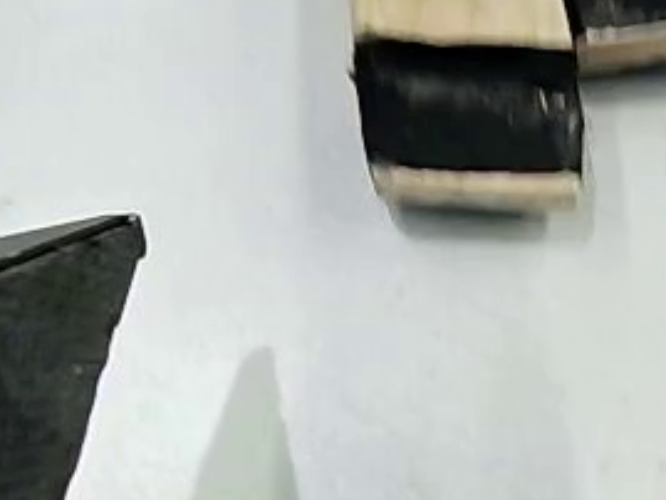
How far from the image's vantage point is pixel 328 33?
0.151 m

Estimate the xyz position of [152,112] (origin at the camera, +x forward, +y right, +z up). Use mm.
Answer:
(147, -34, 26)

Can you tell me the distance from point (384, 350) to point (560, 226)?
0.039m

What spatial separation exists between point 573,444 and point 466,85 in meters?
0.061

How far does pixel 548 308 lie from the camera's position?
124mm

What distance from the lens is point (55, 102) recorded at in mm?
152

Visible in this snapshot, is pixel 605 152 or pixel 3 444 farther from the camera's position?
pixel 605 152

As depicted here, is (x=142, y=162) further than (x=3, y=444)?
Yes

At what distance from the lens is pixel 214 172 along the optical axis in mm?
141

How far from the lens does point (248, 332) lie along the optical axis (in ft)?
0.428

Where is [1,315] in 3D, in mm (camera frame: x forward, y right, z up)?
(76, -31, -6)

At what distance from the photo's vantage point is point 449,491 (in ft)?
0.382

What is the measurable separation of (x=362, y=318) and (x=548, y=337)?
0.032m

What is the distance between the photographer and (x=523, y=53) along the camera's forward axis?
0.120m

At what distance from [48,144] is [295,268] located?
5.3 cm

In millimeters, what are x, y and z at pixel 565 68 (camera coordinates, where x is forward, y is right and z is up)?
(119, 38, 30)

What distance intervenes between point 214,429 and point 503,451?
0.046 m

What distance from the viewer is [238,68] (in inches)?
5.88

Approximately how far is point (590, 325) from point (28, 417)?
0.275 feet

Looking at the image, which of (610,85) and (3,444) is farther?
(610,85)

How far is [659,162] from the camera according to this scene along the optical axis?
13.1 cm
